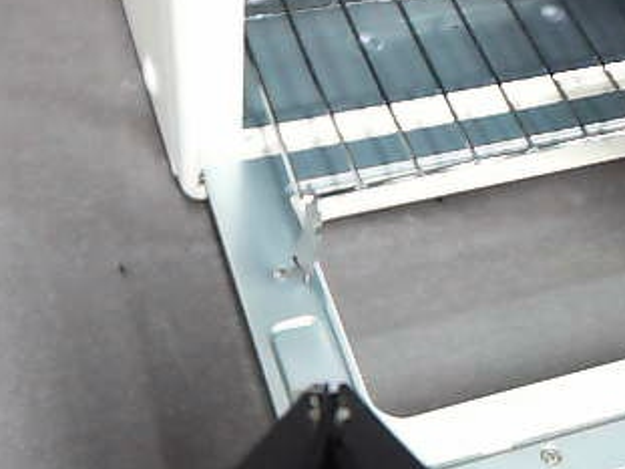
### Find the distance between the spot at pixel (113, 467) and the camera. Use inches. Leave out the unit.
13.3

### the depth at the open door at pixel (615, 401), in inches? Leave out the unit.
12.7

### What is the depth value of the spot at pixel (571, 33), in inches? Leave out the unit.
18.1

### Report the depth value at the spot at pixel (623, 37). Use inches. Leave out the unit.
18.1

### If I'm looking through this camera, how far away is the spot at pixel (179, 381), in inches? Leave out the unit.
14.1

